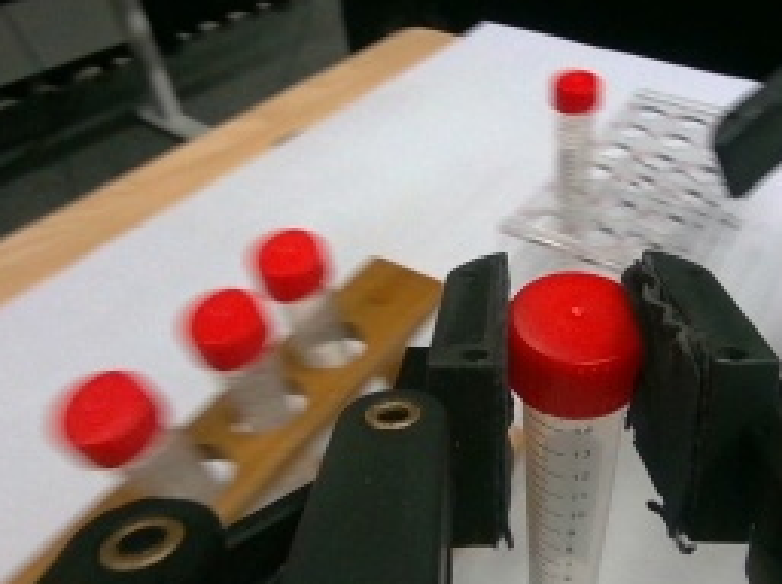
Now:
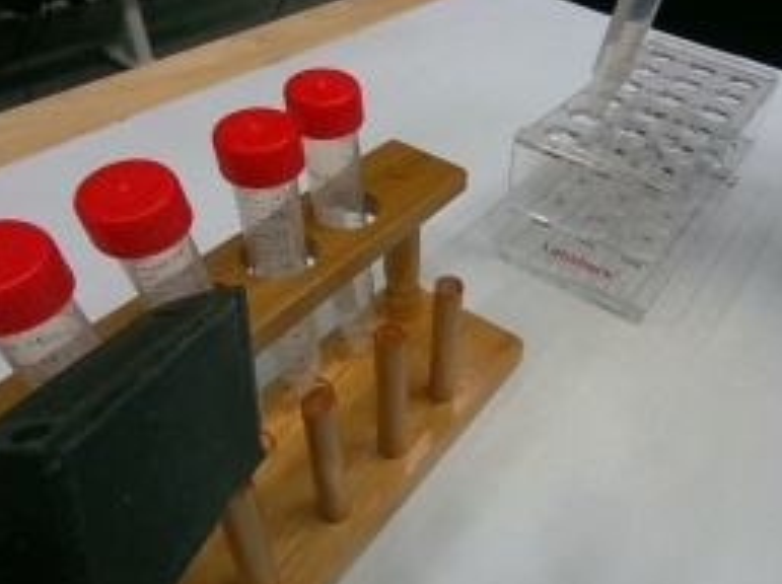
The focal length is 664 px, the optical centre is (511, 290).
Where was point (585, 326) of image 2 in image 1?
hidden
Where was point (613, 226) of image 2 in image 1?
hidden
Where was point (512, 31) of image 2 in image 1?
[508, 81]
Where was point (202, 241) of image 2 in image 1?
hidden
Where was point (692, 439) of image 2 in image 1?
hidden
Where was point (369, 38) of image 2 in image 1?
[370, 106]
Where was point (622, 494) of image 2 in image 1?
out of view
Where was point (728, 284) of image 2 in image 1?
hidden
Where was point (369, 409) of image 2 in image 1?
hidden
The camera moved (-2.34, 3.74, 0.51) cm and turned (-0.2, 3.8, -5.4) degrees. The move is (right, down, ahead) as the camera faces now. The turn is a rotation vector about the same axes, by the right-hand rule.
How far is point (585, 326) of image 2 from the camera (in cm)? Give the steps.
Same point in image 1: hidden, so can't triangulate
Depth by eye ~ 31.1 cm
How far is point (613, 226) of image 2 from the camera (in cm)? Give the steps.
Same point in image 1: hidden, so can't triangulate
Depth by eye ~ 29.8 cm
